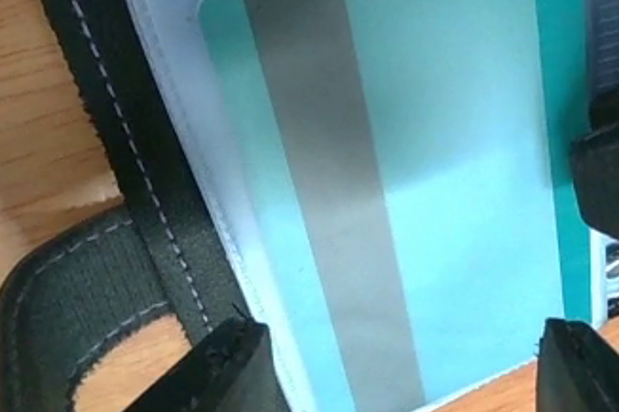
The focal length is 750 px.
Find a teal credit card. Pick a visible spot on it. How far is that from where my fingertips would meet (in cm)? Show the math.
Where the fingertips would meet: at (405, 360), depth ≈ 9.5 cm
Teal credit card: at (403, 78), depth ≈ 10.4 cm
Ahead = object depth - fingertip depth = 10.4 - 9.5 = 0.9 cm
Right of the fingertips ≈ 0.0 cm
Down from the fingertips ≈ -3.6 cm
Straight-line distance = √(ahead² + right² + down²) = √(0.9² + 0.0² + (-3.6)²) = 3.7 cm
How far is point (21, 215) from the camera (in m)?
0.103
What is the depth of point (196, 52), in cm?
9.2
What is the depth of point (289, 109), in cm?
10.0
